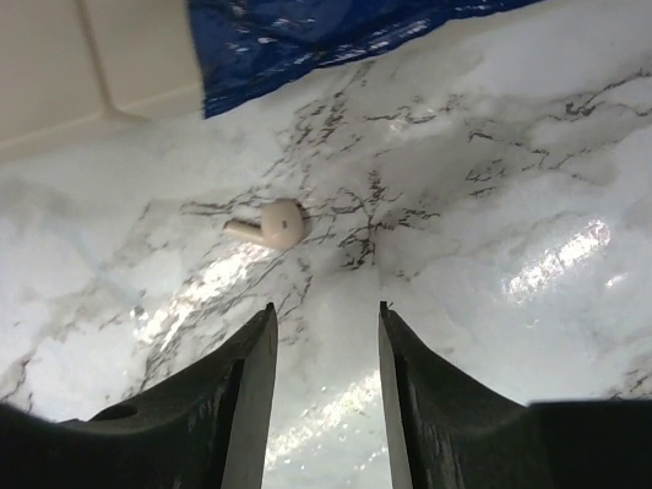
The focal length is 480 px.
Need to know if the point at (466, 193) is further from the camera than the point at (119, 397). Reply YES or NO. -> NO
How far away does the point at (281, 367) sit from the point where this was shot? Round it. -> The camera is 20 cm from the point at (281, 367).
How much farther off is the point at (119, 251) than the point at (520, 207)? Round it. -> 3 cm behind.
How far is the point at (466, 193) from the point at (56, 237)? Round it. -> Best guess: 17 cm.
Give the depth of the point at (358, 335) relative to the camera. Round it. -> Somewhere near 19 cm.
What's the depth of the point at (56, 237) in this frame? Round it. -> 21 cm or so.
